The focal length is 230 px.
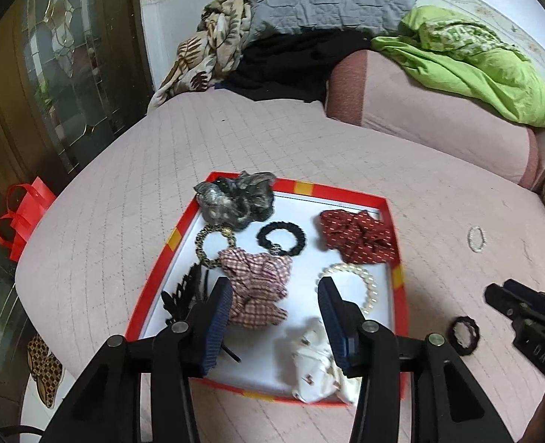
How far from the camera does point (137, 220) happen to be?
0.307 m

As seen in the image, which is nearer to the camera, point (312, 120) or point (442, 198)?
point (442, 198)

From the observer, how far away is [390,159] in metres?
0.426

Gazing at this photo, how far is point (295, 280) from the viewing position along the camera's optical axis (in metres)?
0.242

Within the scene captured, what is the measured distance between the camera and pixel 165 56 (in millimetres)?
837

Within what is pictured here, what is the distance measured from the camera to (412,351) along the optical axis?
0.063 meters

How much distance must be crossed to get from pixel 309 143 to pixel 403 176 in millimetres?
203

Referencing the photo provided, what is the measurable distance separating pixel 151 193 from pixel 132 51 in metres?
0.912

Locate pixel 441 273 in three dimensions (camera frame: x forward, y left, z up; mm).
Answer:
(249, -234, -72)

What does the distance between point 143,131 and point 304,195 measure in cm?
49.7

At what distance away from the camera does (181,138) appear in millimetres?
473

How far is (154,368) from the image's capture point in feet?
0.174

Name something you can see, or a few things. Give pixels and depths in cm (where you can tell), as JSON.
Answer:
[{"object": "red-rimmed white tray", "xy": [336, 191], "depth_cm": 31.3}, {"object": "white scrunchie", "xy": [318, 365], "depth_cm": 14.8}, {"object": "plaid scrunchie", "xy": [257, 288], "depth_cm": 20.7}, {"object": "red dotted scrunchie", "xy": [360, 235], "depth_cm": 26.8}, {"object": "pink bolster", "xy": [426, 115], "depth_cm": 46.6}, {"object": "black hair tie", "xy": [281, 237]}]

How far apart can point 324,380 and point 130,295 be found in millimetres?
229

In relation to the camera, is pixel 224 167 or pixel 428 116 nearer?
pixel 224 167

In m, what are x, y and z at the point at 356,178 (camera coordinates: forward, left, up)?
(0.377, -0.146, 0.076)

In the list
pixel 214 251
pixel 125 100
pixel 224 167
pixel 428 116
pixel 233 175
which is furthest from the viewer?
pixel 125 100

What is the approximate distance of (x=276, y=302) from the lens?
0.737 feet
